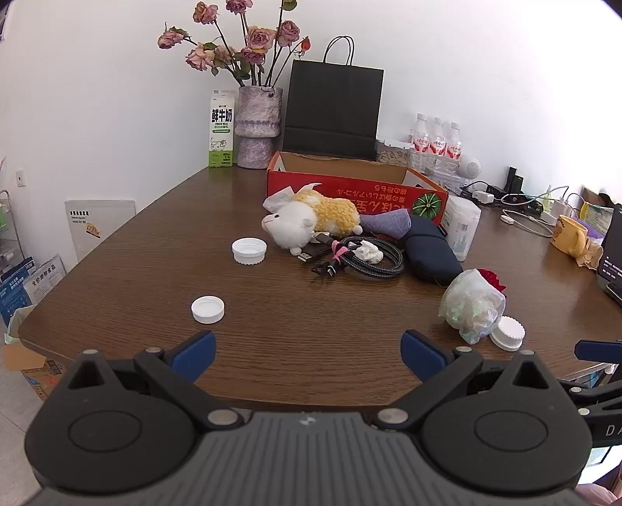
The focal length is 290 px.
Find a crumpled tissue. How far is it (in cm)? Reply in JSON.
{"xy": [369, 251], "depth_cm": 35.4}
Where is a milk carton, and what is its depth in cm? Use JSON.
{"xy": [221, 132], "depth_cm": 74.9}
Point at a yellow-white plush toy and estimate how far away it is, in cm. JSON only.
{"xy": [306, 217], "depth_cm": 35.9}
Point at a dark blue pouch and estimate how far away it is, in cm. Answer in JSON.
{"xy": [432, 253], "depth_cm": 34.1}
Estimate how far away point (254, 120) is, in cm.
71.1
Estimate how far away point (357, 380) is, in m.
0.204
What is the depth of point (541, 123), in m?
0.750
